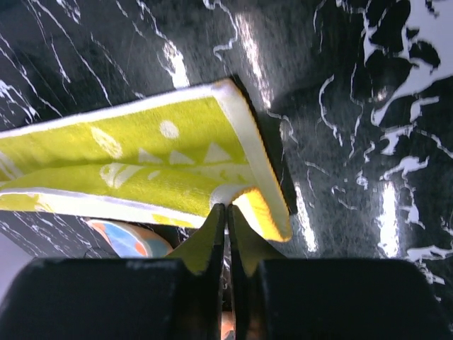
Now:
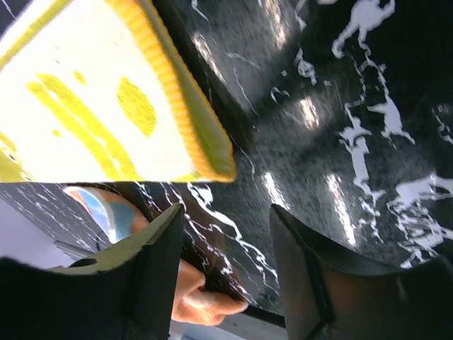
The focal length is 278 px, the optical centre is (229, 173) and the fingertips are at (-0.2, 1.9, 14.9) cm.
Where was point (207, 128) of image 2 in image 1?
[276, 211]
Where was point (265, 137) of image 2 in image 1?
[317, 211]
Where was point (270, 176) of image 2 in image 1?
[312, 233]
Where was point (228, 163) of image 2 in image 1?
[286, 227]
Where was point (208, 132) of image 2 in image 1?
[276, 213]
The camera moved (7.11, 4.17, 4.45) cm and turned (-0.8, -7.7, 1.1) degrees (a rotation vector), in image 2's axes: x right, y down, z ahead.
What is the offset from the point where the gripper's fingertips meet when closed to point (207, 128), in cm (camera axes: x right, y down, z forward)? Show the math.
Match in image 1: (276, 211)
Lens distortion: small
Without the rotation = (276, 211) rotated by (0.8, 7.7, -1.1) degrees = (316, 207)
Disparity in x = 316 - 207 = 109 px
Pixels from centre = 316 - 229 = 87 px
Depth = (focal length · move right - pixels from centre · move ahead) / disparity = (278 · 7.11 - 87 · 4.45) / 109 = (1976.58 - 387.15) / 109 = 1589.43 / 109 = 14.6 cm
Right of the camera = (x - centre x) · depth / focal length = (207 - 229) · 14.6 / 278 = -1.2 cm
Down from the camera = (y - centre y) · depth / focal length = (128 - 173) · 14.6 / 278 = -2.4 cm
From the fingertips = (right, down, depth) - fingertips = (-1.2, -2.4, 14.6) - (-0.2, 1.9, 14.9) = (-1.0, -4.3, -0.3) cm
If I closed now, would that point be between the fingertips? no
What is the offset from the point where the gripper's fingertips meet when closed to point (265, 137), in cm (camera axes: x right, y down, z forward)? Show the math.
Match in image 1: (317, 211)
Lens distortion: small
Without the rotation = (317, 211) rotated by (0.8, 7.7, -1.1) degrees = (361, 207)
Disparity in x = 361 - 265 = 96 px
Pixels from centre = 361 - 229 = 132 px
Depth = (focal length · move right - pixels from centre · move ahead) / disparity = (278 · 7.11 - 132 · 4.45) / 96 = (1976.58 - 587.4) / 96 = 1389.18 / 96 = 14.5 cm
Right of the camera = (x - centre x) · depth / focal length = (265 - 229) · 14.5 / 278 = 1.9 cm
Down from the camera = (y - centre y) · depth / focal length = (137 - 173) · 14.5 / 278 = -1.9 cm
From the fingertips = (right, down, depth) - fingertips = (1.9, -1.9, 14.5) - (-0.2, 1.9, 14.9) = (2.1, -3.8, -0.4) cm
If I closed now, would that point be between the fingertips? no
